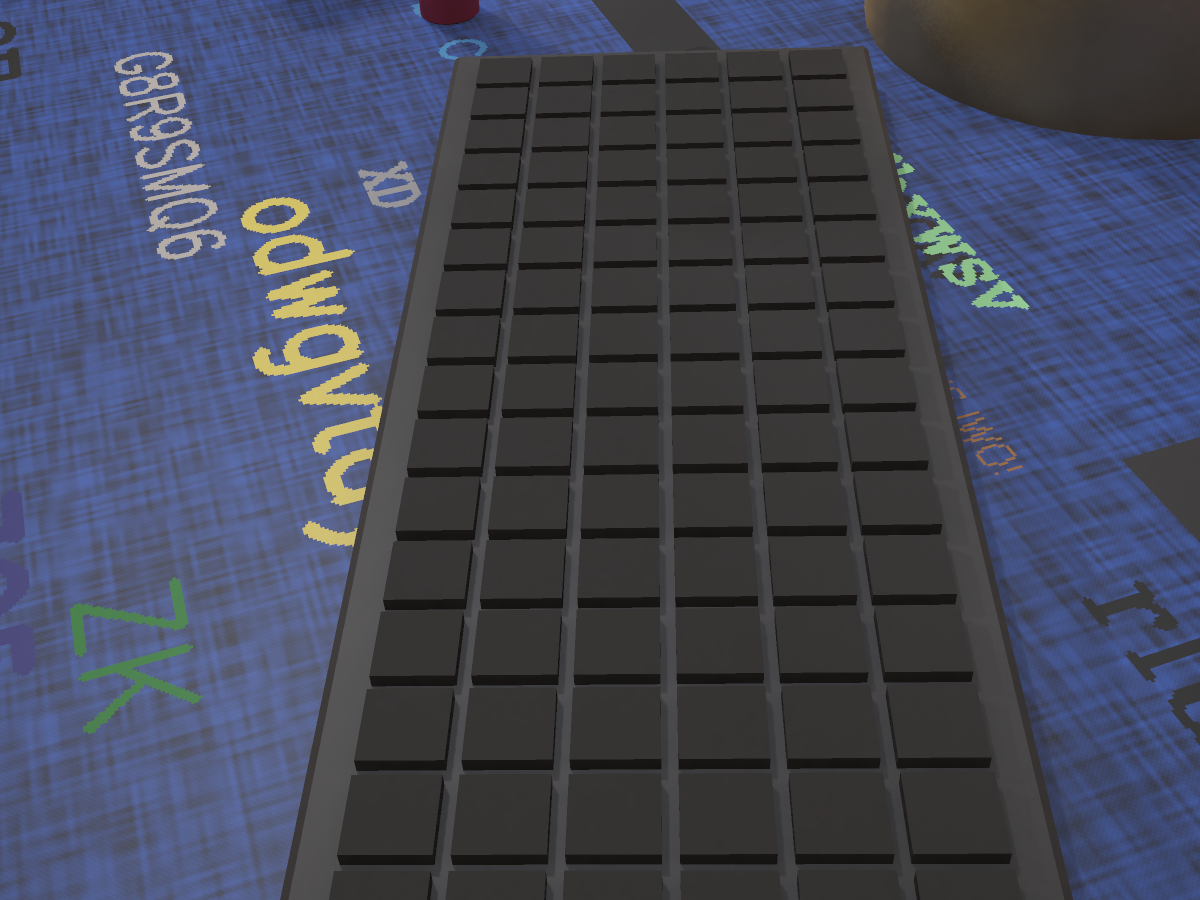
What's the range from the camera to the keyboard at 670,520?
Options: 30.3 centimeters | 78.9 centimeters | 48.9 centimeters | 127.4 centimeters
30.3 centimeters
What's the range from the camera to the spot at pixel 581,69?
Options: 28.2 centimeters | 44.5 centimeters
44.5 centimeters
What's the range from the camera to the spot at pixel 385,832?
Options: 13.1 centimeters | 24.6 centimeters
24.6 centimeters
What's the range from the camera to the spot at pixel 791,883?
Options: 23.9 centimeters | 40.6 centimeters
23.9 centimeters
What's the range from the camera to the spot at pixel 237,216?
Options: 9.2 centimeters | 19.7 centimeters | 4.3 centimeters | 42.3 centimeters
42.3 centimeters
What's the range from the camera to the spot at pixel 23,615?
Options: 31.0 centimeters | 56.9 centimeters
31.0 centimeters
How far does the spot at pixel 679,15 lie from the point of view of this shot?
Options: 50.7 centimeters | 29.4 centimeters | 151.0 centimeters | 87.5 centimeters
50.7 centimeters
